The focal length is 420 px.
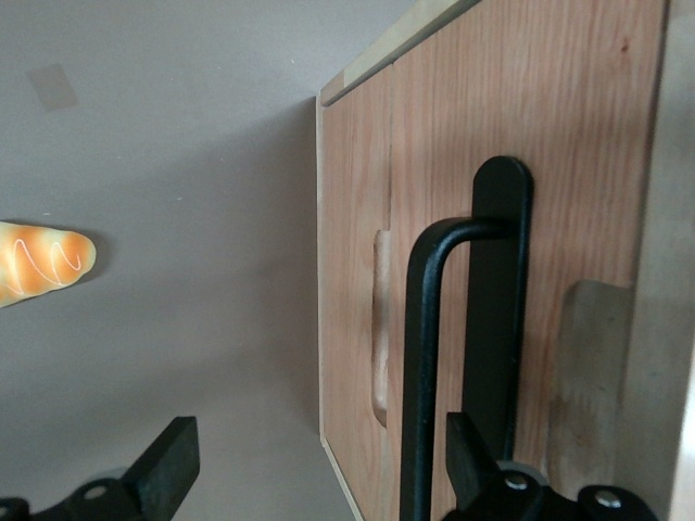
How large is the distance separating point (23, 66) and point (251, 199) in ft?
0.60

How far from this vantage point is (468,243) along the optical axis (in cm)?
16.5

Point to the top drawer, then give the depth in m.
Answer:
(576,163), 0.118 m

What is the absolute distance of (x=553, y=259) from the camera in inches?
5.07

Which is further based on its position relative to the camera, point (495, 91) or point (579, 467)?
point (495, 91)

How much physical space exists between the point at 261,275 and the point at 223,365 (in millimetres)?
90

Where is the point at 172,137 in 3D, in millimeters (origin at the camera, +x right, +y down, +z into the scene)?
(-145, -105, 341)

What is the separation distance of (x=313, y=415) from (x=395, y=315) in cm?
23.2

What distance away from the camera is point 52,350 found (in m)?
0.34

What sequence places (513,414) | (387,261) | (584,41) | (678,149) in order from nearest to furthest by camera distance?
1. (678,149)
2. (584,41)
3. (513,414)
4. (387,261)

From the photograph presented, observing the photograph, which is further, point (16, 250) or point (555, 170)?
point (16, 250)

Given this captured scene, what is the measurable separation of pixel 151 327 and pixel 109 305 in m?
0.04

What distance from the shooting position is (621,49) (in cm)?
10.4

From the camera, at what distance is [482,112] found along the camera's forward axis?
0.512ft

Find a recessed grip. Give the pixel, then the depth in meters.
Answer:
(380, 326), 0.261 meters

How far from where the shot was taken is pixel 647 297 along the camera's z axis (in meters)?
0.10

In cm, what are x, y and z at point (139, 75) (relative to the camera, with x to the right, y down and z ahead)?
(-16.5, -14.9, 32.6)

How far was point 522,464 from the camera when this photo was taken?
0.14 m

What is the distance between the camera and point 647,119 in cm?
9.8
